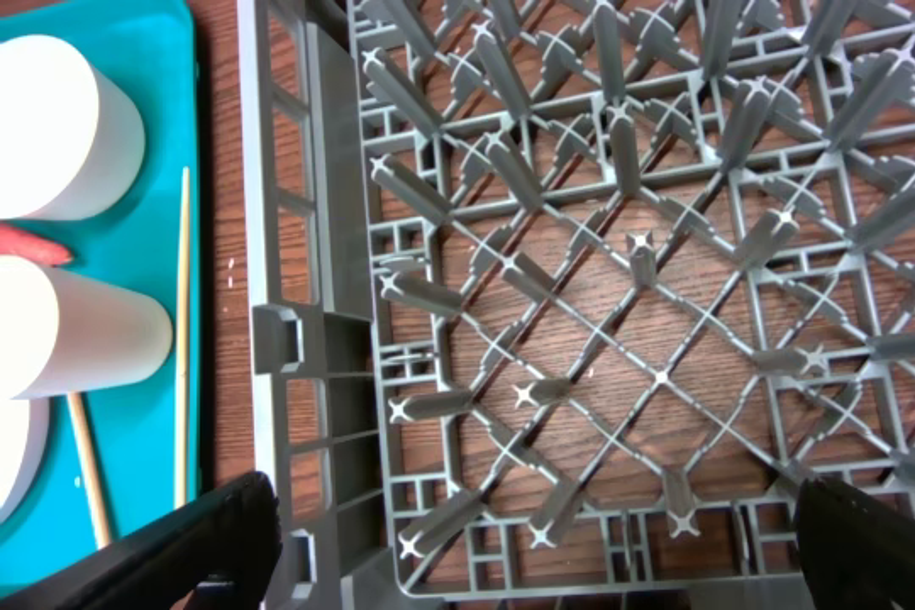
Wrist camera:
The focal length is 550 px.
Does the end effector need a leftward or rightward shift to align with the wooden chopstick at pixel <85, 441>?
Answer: Should be left.
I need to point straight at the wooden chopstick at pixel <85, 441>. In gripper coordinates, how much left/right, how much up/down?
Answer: Move 0.289 m left and 0.153 m down.
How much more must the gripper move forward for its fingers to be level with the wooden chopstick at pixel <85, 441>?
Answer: Around 0.205 m forward.
